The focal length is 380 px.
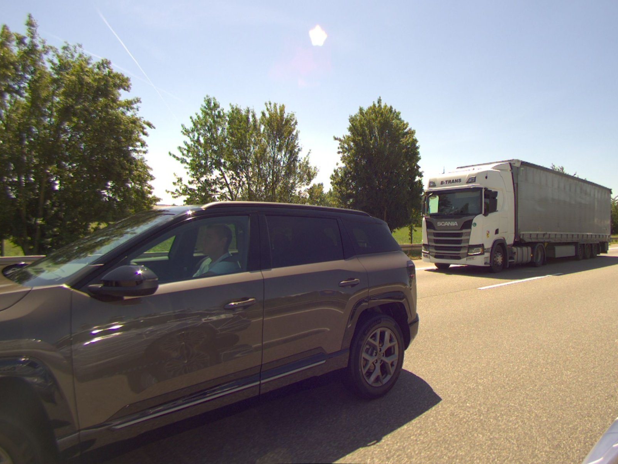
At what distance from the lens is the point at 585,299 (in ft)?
26.0

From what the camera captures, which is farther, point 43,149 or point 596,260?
point 596,260

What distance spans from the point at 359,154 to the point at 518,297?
1901cm

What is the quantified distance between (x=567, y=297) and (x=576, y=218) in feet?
41.4

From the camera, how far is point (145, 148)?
60.3 ft

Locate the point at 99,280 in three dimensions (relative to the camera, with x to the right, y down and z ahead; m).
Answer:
(-1.23, 0.27, 2.30)

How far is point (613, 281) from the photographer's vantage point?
1061 cm

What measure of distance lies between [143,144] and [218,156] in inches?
149

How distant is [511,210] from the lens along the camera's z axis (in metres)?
13.8

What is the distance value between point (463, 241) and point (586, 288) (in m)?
4.24

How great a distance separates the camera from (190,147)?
62.6ft

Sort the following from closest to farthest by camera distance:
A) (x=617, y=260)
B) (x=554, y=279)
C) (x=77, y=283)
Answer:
(x=77, y=283) < (x=554, y=279) < (x=617, y=260)

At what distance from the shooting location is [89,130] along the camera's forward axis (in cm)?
1401

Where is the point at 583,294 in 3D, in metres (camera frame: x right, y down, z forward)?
(6.19, 1.36, 8.45)

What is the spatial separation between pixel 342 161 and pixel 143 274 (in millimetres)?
26316

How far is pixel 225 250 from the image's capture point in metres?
2.65

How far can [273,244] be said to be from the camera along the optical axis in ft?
10.7

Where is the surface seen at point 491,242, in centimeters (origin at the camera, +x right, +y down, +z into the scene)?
(623, 35, 1286)

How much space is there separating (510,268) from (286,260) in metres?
13.7

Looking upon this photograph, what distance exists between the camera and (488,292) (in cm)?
879

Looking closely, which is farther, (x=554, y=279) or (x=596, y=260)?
(x=596, y=260)

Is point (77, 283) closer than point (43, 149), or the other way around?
point (77, 283)

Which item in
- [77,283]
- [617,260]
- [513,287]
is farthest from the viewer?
[617,260]
